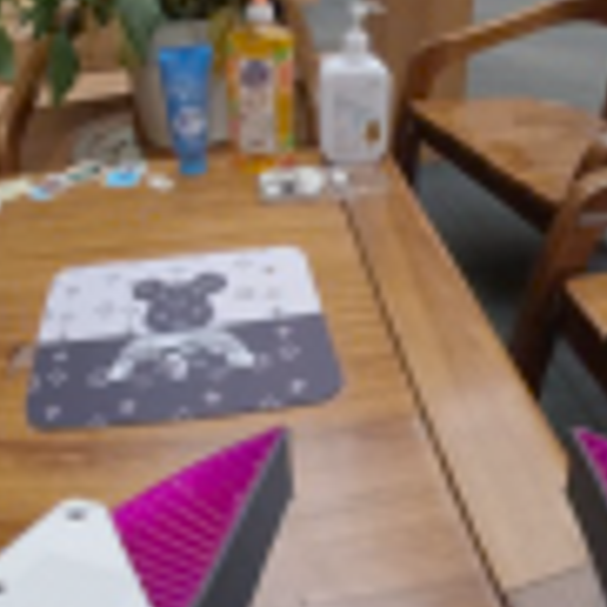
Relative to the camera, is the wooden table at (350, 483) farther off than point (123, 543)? yes
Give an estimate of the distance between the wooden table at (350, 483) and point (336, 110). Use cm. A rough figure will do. I get 47 centimeters.
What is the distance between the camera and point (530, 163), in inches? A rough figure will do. The depth is 43 inches.
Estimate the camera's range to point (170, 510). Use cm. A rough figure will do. Its depth is about 12 centimeters.
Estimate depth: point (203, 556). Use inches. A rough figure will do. Estimated at 4 inches.
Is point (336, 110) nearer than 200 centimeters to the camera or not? yes
